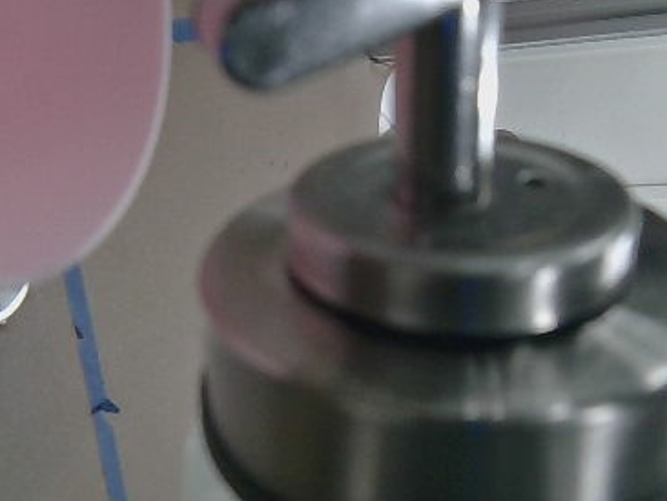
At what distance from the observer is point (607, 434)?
7.67 inches

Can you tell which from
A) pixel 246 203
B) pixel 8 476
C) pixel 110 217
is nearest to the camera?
pixel 110 217

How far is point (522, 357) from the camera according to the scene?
0.194 meters

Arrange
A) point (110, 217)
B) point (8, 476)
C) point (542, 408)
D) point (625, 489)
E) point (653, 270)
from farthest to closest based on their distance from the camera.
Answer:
point (8, 476) → point (653, 270) → point (625, 489) → point (542, 408) → point (110, 217)

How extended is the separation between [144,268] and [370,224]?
163 millimetres

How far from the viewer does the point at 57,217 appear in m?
0.105

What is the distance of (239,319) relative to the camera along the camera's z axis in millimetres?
215

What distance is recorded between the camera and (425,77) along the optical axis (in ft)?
0.589

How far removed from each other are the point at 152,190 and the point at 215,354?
148mm

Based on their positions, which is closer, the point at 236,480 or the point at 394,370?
the point at 394,370

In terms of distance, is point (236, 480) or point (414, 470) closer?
point (414, 470)

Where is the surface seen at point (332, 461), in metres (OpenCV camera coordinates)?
(0.000, 0.049, 0.194)

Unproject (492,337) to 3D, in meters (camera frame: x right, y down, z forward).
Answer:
(0.037, 0.020, 0.194)

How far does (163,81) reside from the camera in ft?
0.391

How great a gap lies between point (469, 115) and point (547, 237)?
0.036 meters

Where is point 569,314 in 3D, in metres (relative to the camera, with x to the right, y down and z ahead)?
(0.056, 0.015, 0.198)

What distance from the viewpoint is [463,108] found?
0.185 meters

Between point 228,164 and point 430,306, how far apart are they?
0.794 ft

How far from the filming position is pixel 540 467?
0.189 metres

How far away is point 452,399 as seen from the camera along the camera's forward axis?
185 mm

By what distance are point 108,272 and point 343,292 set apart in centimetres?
14.5

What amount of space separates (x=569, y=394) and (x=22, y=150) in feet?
0.428

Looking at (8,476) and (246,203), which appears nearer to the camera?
(8,476)
